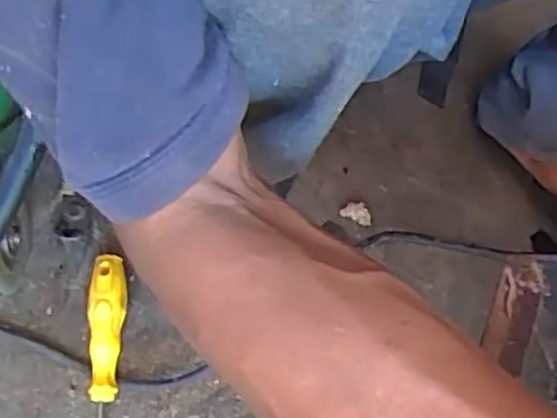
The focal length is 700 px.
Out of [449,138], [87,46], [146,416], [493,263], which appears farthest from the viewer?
[449,138]

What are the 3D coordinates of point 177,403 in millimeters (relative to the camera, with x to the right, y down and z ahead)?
(-73, 140, 493)

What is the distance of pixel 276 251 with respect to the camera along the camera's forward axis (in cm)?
25.2

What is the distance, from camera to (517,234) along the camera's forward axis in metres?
0.602

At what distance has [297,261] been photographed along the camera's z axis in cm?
24.9

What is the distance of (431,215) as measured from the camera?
604 millimetres

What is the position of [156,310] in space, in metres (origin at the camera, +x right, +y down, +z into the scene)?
(-0.095, 0.079, 0.533)

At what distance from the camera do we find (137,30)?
219 millimetres

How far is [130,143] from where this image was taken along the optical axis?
239 mm

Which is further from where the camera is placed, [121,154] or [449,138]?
[449,138]

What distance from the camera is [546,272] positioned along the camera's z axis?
0.339 meters

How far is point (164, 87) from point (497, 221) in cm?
44.1

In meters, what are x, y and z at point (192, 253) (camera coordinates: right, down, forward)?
(-0.032, 0.016, 0.255)

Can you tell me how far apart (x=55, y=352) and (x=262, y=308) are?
30.6 cm

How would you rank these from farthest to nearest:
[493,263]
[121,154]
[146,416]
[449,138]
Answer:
1. [449,138]
2. [493,263]
3. [146,416]
4. [121,154]

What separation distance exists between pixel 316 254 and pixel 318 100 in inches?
2.39

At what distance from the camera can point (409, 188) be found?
0.620 meters

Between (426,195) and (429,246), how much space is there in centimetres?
5.5

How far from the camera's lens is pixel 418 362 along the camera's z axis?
0.225 metres

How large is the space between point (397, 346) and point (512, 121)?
403mm

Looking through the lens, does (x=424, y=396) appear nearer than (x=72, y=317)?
Yes

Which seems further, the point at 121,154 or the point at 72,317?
the point at 72,317

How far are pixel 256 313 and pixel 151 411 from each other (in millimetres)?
280
